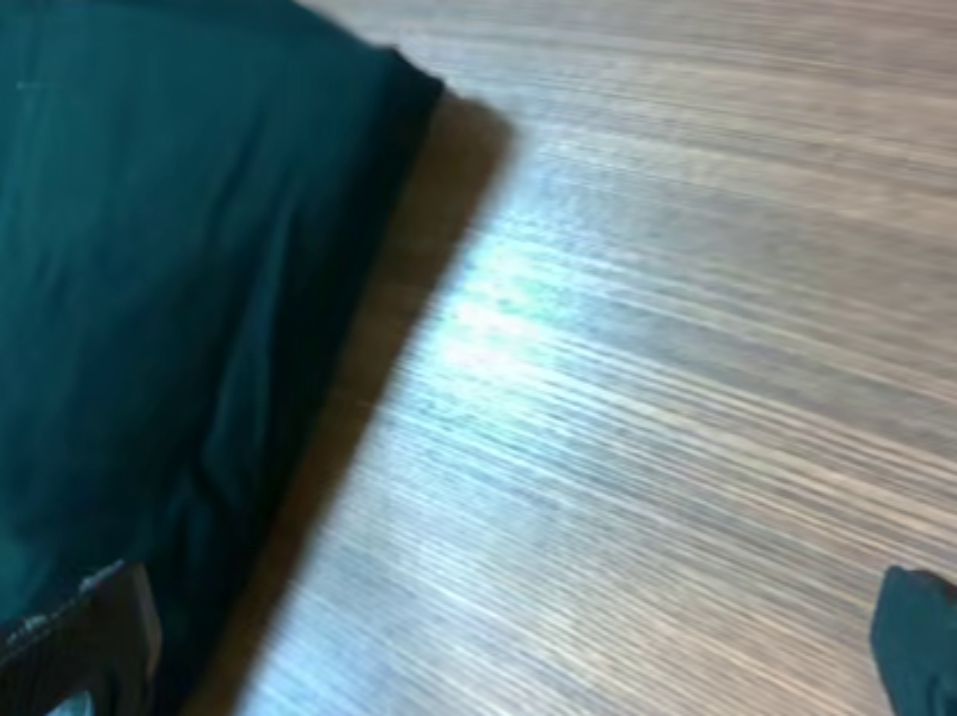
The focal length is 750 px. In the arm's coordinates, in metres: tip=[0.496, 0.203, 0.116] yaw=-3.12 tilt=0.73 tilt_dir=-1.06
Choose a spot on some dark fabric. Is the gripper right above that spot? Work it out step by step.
Dark fabric: pixel (63, 373)
Going straight down, the gripper lands at: (705, 535)
Gap right in the picture ~ -0.188 m
Gap up in the picture ~ 0.046 m
Picture right, in the arm's axes = (cos(yaw), sin(yaw)) = (cos(-3.12), sin(-3.12)) = (-1.000, -0.022)
Picture up, in the arm's axes = (-sin(yaw), cos(yaw)) = (0.022, -1.000)
Move = gap right * picture right + gap up * picture up = -0.188 * (-1.000, -0.022) + 0.046 * (0.022, -1.000) = (0.189, -0.042) m
Goal = tip + move = (0.496, 0.203) + (0.189, -0.042) = (0.685, 0.161) m
Distance to move = sqrt(0.189**2 + (-0.042)**2) = 0.194 m
Lined up (within 0.02 m)? 0.194 >= 0.02, so no
